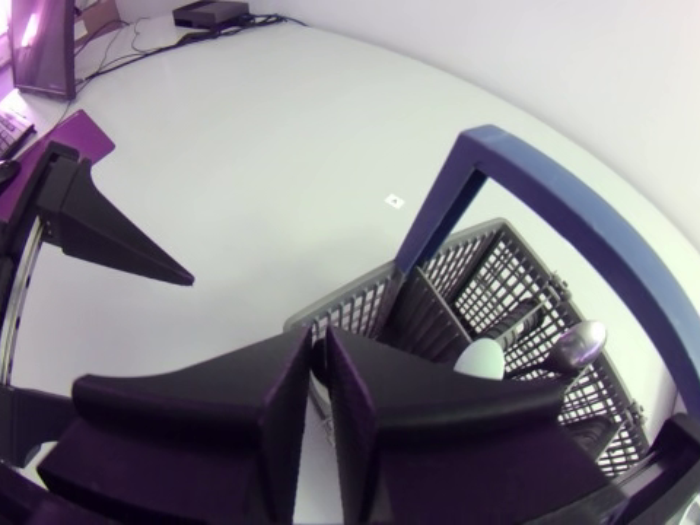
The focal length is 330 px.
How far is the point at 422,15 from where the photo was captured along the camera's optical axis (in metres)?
0.497

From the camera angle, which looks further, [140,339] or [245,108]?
[245,108]

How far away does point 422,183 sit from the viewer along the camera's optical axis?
372 millimetres

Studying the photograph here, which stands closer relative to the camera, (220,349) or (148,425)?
(148,425)

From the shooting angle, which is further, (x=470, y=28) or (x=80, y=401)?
(x=470, y=28)

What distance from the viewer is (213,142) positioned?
0.392 metres

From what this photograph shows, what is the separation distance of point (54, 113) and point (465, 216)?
32.33 inches

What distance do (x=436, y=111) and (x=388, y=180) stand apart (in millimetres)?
190

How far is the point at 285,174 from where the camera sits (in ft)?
1.194

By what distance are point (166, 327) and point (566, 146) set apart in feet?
2.057

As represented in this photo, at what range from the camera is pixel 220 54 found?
1.819 feet

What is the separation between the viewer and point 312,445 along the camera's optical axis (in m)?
0.220

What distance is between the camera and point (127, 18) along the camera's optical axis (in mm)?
1113

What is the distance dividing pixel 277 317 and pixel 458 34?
579 millimetres

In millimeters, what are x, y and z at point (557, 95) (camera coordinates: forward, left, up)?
(448, -376, 286)

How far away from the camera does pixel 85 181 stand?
11.0 centimetres

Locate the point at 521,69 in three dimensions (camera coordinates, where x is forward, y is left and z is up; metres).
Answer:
(0.461, -0.315, 0.336)

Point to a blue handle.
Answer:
(568, 216)
